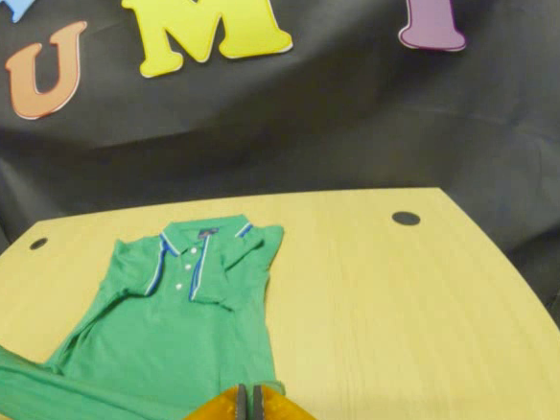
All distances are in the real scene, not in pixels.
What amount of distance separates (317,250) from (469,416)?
0.35m

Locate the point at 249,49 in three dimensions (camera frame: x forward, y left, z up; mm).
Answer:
(537, 50, 370)

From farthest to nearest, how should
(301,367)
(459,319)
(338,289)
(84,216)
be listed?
(84,216), (338,289), (459,319), (301,367)

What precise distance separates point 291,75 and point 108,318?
578mm

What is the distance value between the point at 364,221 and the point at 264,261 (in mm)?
216

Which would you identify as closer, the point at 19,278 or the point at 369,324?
the point at 369,324

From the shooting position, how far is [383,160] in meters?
0.65

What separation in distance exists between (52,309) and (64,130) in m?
0.54

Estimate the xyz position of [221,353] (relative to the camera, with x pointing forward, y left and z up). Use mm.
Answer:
(299, 63, -177)

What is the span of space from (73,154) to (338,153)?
66.3 centimetres

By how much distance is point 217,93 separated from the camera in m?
0.60

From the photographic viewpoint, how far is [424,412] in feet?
0.69

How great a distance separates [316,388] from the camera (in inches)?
10.02

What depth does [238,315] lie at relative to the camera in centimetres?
34.9

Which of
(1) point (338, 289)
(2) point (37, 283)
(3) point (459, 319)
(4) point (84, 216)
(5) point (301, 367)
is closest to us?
(5) point (301, 367)

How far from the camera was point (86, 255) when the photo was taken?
0.51m

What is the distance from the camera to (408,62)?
20.07 inches

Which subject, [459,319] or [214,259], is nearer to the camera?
[459,319]

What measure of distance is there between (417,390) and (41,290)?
603mm

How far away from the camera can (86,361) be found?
276mm

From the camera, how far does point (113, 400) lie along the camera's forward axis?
204 mm

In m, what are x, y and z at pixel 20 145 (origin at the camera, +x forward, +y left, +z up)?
(0.647, 0.743, 0.263)
